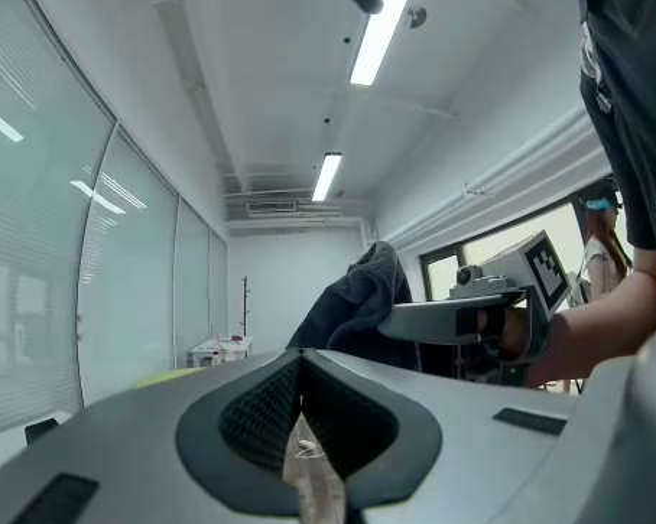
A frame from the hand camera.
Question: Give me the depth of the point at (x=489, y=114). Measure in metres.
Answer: roughly 1.68 meters

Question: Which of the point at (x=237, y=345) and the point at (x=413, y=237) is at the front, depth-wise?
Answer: the point at (x=237, y=345)

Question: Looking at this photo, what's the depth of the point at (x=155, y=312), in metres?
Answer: roughly 1.34 meters

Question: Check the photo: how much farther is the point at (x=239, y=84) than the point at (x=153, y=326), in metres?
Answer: roughly 0.40 meters

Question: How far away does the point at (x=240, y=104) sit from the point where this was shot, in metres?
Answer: roughly 1.95 meters

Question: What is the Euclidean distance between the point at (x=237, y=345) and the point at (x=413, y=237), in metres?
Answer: roughly 2.67 meters

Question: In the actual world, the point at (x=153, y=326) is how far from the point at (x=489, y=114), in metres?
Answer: roughly 3.53 meters

